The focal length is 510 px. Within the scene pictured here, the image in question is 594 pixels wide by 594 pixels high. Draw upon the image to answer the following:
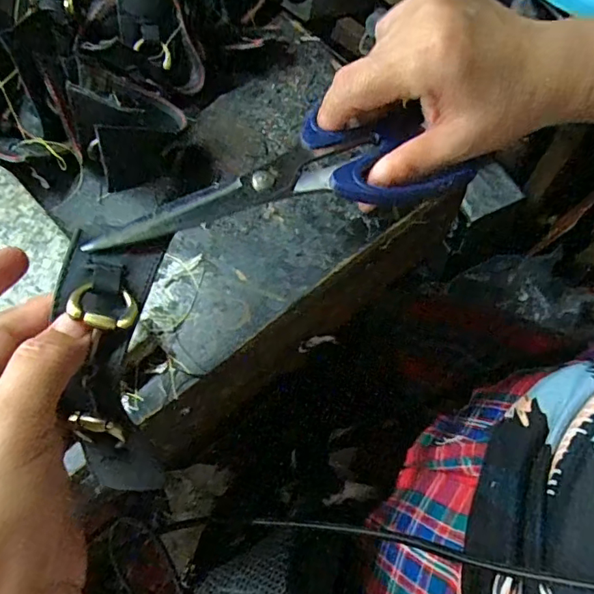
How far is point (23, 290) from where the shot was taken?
10.85 inches

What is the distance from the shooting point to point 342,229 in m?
0.302

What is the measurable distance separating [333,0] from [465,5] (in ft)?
3.372

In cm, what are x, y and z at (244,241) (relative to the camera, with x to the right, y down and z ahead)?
(-3.1, -3.3, 30.3)

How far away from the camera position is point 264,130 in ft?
1.117

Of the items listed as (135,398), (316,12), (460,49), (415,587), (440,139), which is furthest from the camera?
(316,12)

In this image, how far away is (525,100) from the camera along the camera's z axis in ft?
0.773

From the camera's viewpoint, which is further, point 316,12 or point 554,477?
point 316,12

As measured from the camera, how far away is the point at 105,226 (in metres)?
0.317

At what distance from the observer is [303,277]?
0.292 m

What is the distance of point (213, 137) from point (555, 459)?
281 mm

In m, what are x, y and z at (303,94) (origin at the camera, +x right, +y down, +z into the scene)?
(0.005, -0.140, 0.351)

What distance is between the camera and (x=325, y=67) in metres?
0.362

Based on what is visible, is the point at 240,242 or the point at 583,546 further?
the point at 240,242

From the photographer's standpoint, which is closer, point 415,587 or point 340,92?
point 340,92

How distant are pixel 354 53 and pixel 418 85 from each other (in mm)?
1067

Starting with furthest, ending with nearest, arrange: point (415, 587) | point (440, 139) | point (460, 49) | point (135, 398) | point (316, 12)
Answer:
point (316, 12) → point (415, 587) → point (135, 398) → point (440, 139) → point (460, 49)

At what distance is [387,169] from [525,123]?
0.230 feet

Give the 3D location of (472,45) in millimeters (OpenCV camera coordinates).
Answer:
(77, -110, 221)

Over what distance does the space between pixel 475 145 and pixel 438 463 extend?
20.4cm

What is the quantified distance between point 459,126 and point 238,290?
144mm

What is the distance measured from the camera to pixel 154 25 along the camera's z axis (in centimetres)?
33.4

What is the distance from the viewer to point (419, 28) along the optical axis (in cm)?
22.3
